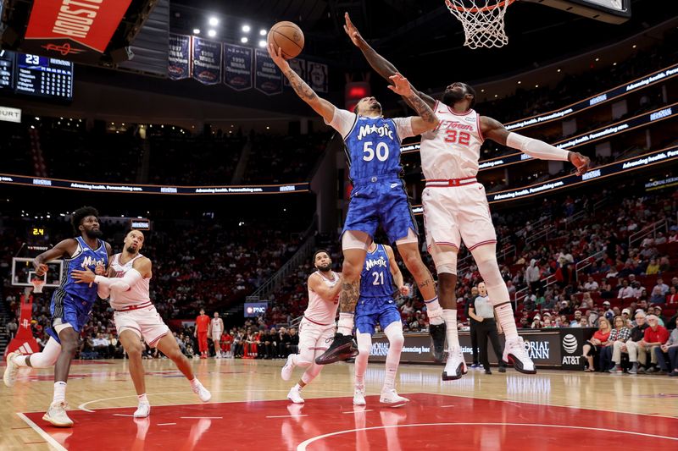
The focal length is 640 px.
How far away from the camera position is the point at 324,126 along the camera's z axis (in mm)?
43406

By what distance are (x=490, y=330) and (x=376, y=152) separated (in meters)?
8.61

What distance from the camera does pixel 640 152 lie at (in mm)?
26266

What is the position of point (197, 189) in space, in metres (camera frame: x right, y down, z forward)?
(-8.44, -2.12, 38.25)

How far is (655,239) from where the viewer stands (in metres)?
20.0

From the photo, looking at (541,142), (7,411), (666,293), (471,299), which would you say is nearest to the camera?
(541,142)

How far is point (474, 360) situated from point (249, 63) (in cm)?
2044

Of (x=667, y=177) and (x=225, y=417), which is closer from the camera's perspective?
(x=225, y=417)

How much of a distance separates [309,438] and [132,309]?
285 centimetres

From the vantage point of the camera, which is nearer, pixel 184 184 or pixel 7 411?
pixel 7 411

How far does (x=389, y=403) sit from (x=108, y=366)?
1293cm

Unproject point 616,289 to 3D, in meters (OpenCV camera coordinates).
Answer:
(7.95, 1.85, 18.44)

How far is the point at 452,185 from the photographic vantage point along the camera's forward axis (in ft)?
18.0

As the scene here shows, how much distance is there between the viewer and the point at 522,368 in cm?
513

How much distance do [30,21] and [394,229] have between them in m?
11.4

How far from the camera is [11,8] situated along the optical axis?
43.2 ft

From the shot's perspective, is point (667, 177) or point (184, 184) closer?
point (667, 177)

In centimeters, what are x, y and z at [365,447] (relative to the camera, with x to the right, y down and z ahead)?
(19, 160, 464)

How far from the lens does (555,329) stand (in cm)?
1448

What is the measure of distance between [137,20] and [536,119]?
21.3 m

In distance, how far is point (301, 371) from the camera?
15.3 m

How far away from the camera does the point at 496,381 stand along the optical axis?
1127 centimetres

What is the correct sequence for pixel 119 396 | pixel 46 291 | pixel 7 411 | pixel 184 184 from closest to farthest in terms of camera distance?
pixel 7 411, pixel 119 396, pixel 46 291, pixel 184 184
